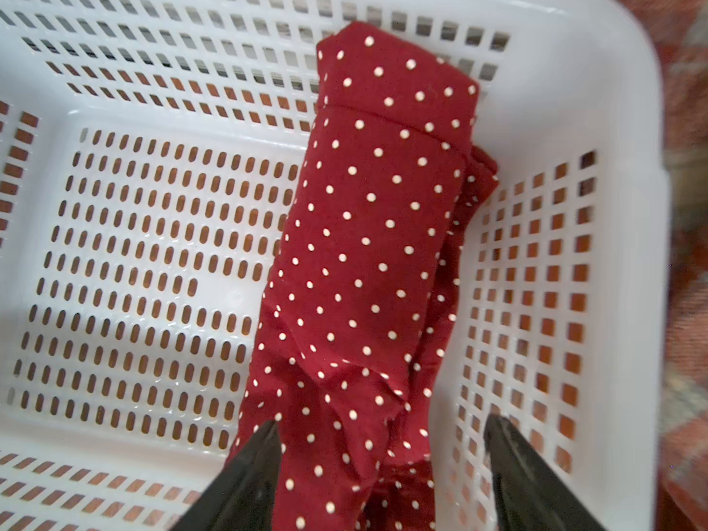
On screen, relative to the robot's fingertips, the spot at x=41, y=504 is lower.
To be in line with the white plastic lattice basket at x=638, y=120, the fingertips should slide 3 inches right.
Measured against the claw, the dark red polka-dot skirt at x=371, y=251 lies left.
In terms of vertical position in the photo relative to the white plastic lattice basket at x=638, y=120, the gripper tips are further down.
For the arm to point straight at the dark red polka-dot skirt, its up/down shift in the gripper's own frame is 1 inch up.
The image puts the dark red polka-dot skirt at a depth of 6 inches.
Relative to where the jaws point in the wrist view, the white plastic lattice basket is 3 inches up.
